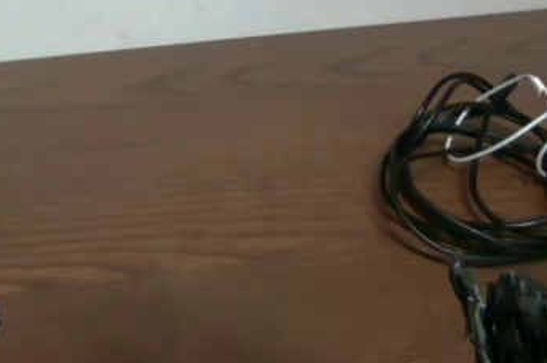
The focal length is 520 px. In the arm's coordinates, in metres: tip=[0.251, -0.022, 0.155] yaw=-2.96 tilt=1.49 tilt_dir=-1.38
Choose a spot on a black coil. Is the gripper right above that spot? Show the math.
Black coil: at (501, 239)
Going straight down, the gripper lands: below the image
Gap right in the image ≈ 0.145 m
Gap up in the image ≈ 0.159 m
Image right, in the arm's axes = (cos(yaw), sin(yaw)) = (cos(-2.96), sin(-2.96)) = (-0.984, -0.181)
Image up, in the arm's axes = (-sin(yaw), cos(yaw)) = (0.181, -0.984)
Move = gap right × image right + gap up × image up = 0.145 × (-0.984, -0.181) + 0.159 × (0.181, -0.984) = (-0.114, -0.183) m
New position = tip + move = (0.251, -0.022) + (-0.114, -0.183) = (0.137, -0.205) m
Length of the move = √((-0.114)² + (-0.183)²) = 0.216 m
Lined up (within 0.02 m)? 0.216 ≥ 0.02, so no
